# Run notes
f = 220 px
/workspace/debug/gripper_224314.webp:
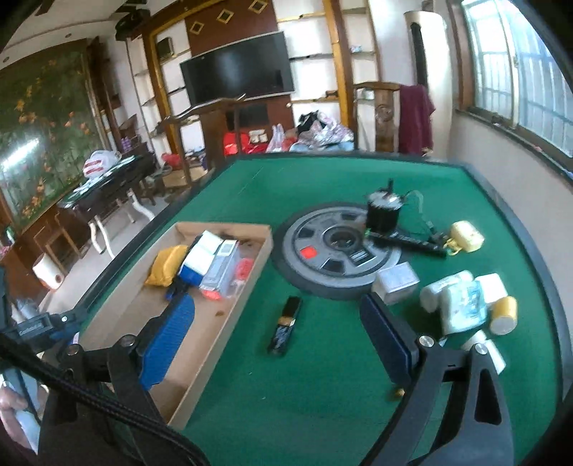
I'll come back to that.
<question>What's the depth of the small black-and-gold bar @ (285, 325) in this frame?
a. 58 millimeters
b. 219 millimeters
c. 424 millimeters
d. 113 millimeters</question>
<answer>b.</answer>
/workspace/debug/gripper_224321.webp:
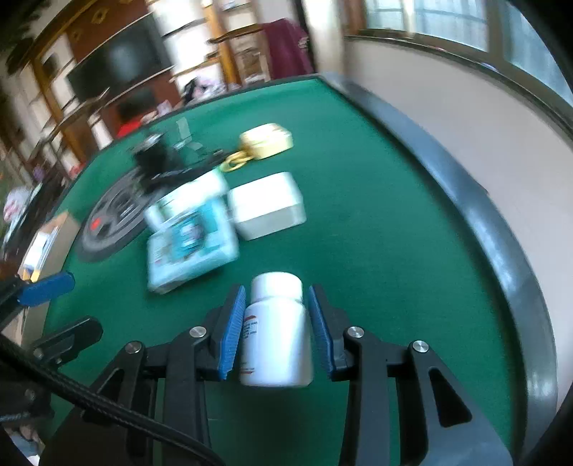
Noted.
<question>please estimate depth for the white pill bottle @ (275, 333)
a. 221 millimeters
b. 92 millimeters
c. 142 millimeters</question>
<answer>b.</answer>
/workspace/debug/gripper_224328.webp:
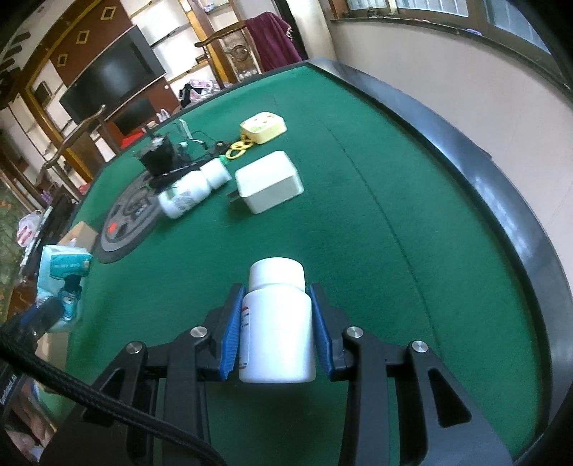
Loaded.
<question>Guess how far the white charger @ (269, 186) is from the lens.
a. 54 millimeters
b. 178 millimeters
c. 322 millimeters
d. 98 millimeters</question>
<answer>b.</answer>
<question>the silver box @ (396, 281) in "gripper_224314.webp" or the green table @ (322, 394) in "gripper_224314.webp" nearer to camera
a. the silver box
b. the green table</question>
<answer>b.</answer>
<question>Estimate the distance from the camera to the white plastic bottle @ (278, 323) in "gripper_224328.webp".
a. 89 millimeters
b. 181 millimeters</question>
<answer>a.</answer>
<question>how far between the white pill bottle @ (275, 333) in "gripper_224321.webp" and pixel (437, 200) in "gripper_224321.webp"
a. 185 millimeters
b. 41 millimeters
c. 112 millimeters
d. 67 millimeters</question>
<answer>a.</answer>
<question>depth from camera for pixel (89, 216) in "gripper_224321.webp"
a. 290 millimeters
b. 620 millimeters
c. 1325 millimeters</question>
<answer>a.</answer>
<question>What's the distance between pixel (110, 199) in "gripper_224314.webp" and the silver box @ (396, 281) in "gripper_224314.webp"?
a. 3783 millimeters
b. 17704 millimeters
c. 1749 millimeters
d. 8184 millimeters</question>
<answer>c.</answer>
